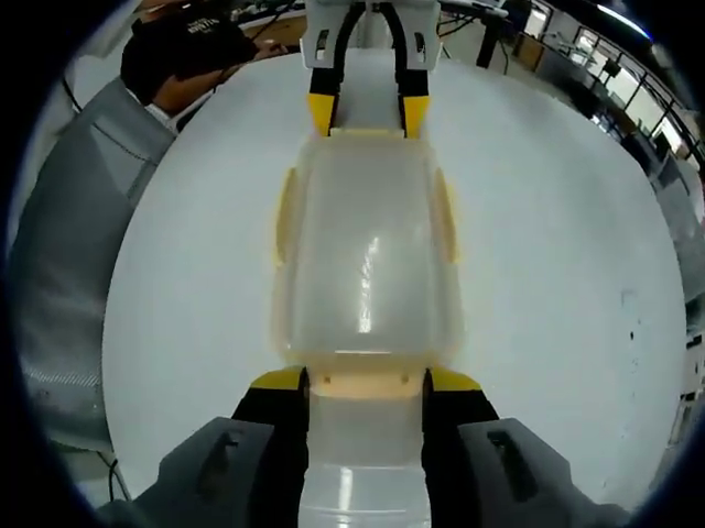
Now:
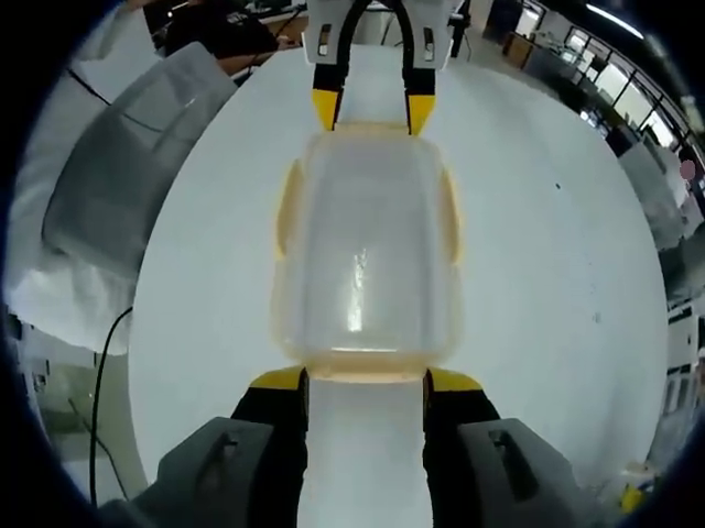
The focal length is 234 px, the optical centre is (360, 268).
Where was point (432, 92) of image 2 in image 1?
moved
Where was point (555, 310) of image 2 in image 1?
out of view
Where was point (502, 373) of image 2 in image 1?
out of view
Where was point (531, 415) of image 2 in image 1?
out of view
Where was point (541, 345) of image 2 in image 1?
out of view
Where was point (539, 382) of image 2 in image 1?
out of view
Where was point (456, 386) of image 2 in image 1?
on the gripper
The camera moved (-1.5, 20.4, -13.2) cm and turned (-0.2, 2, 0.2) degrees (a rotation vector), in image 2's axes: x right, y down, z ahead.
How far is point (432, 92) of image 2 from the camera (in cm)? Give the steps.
Same point in image 1: it moved, so can't triangulate
Estimated depth ≈ 13.1 cm
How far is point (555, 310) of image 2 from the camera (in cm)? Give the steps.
Same point in image 1: out of view, so can't triangulate
Estimated depth ≈ 19.4 cm
